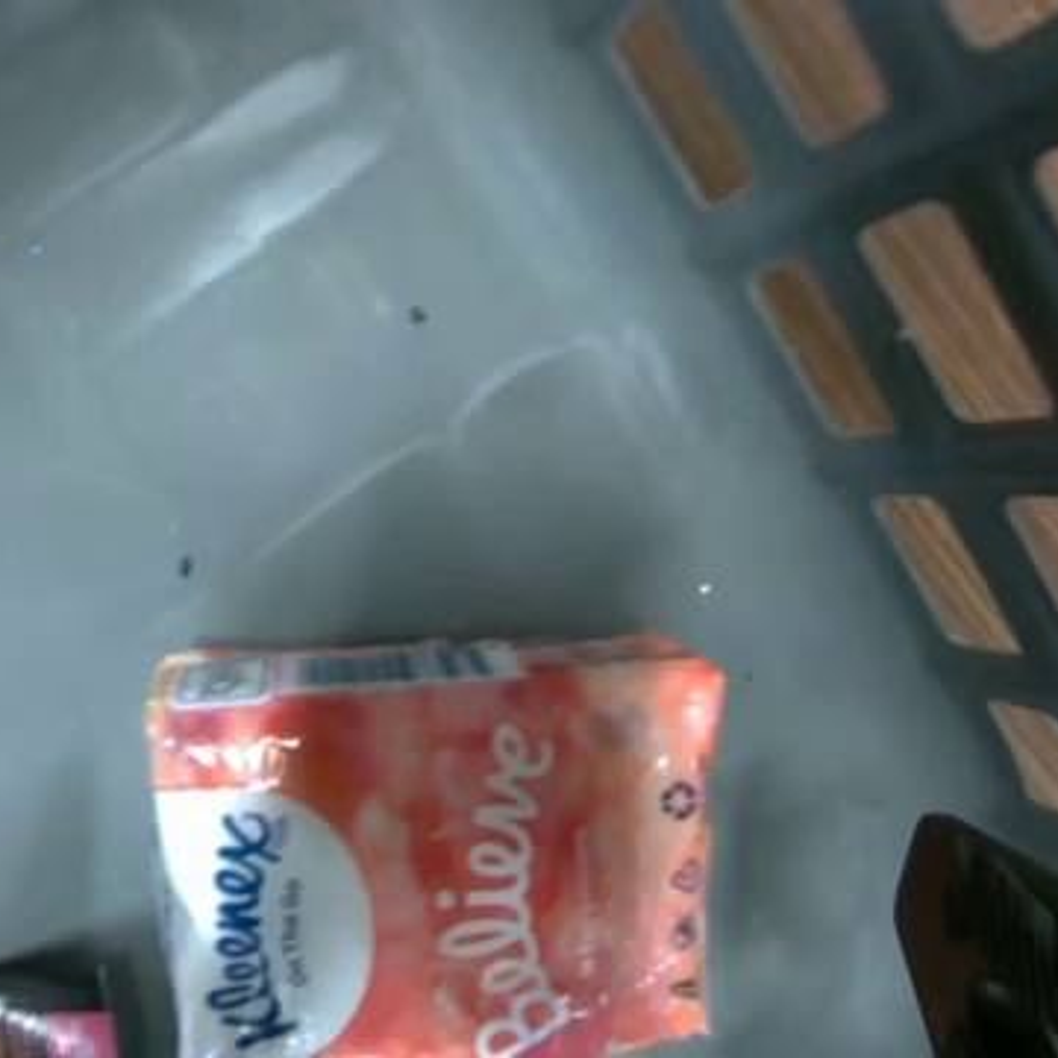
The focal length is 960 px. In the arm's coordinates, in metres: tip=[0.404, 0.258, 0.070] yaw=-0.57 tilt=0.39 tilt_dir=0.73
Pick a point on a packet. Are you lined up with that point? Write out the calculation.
Packet: at (433, 806)
Where the gripper would land: (397, 796)
Offset right in the image ≈ 0.004 m
Offset up in the image ≈ -0.001 m
Image right, in the arm's axes = (cos(yaw), sin(yaw)) = (cos(-0.57), sin(-0.57)) = (0.842, -0.540)
Image up, in the arm's axes = (-sin(yaw), cos(yaw)) = (0.540, 0.842)
Move = offset right × image right + offset up × image up = 0.004 × (0.842, -0.540) + (-0.001) × (0.540, 0.842) = (0.003, -0.003) m
New position = tip + move = (0.404, 0.258) + (0.003, -0.003) = (0.407, 0.255) m
Distance to move = √(0.003² + (-0.003)²) = 0.004 m
Lined up (within 0.02 m)? 0.004 < 0.02, so yes
